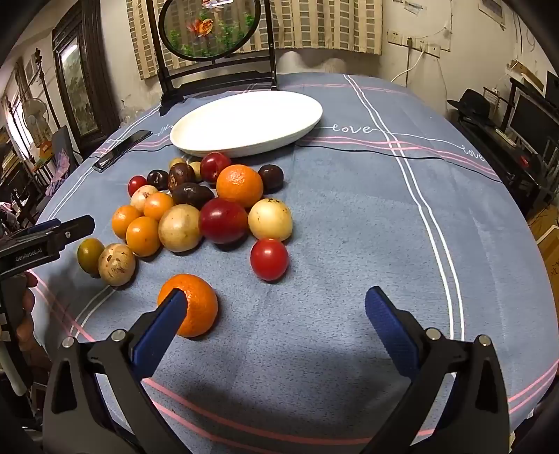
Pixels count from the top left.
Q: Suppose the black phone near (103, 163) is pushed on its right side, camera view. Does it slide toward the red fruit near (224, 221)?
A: no
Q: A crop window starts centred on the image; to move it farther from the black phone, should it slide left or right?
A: right
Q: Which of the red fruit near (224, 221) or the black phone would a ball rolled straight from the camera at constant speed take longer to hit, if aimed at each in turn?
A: the black phone
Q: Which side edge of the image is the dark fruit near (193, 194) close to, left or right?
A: left
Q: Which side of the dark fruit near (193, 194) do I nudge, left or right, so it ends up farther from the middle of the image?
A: right
